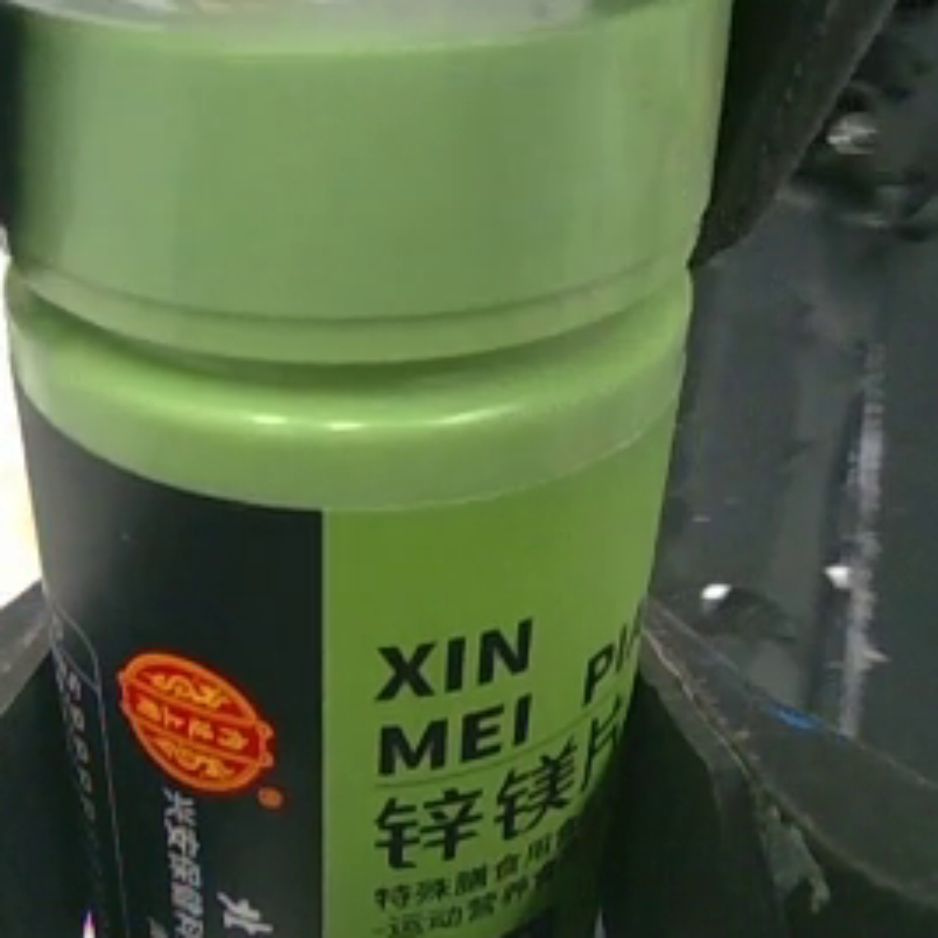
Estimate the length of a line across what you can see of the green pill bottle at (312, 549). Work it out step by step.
True size ≈ 4.4 cm
Opposite edges: (40, 549), (652, 549)
Apparent size = 652 - 40 = 612 px
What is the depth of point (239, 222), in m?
0.07
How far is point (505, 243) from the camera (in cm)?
7.6
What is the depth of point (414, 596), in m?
0.09
